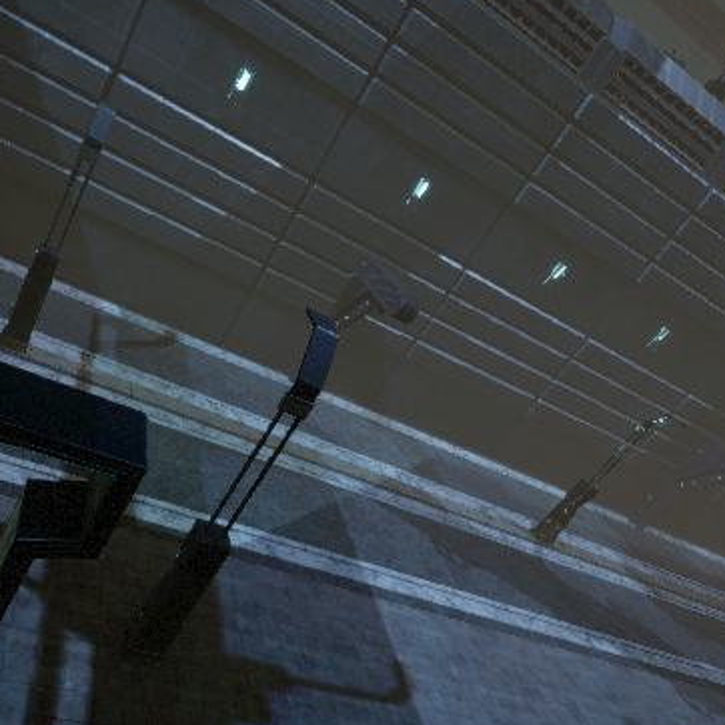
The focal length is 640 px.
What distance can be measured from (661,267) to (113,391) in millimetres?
19319

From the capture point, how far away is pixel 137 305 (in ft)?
62.7

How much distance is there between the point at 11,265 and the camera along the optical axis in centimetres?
1704

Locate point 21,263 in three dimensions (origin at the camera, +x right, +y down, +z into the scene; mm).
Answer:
(-9938, -2862, 17498)

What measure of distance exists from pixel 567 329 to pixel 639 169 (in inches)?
219

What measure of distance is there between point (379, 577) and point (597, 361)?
568 inches

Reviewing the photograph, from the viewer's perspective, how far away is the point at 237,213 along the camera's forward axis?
1863cm

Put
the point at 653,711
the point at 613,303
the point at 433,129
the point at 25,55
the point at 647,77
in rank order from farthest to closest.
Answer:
the point at 613,303 > the point at 647,77 > the point at 433,129 > the point at 653,711 > the point at 25,55

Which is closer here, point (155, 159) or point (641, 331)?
point (155, 159)

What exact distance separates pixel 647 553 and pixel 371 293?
17.1m

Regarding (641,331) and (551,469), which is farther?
(551,469)

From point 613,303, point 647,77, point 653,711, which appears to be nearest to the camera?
point 653,711

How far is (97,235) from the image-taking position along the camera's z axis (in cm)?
1779

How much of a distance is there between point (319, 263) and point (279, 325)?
246cm

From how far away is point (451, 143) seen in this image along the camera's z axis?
772 inches

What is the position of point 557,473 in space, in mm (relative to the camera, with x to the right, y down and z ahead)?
(7931, 4758, 28132)

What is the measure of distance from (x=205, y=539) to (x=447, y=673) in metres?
7.34

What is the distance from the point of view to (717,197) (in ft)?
76.6

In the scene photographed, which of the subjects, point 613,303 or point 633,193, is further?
point 613,303

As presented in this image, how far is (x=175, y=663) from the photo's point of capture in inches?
363

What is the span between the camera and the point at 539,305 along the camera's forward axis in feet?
78.4

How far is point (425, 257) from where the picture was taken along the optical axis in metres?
21.1

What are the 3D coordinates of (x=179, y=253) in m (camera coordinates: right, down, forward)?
(-5.52, -3.20, 18.58)
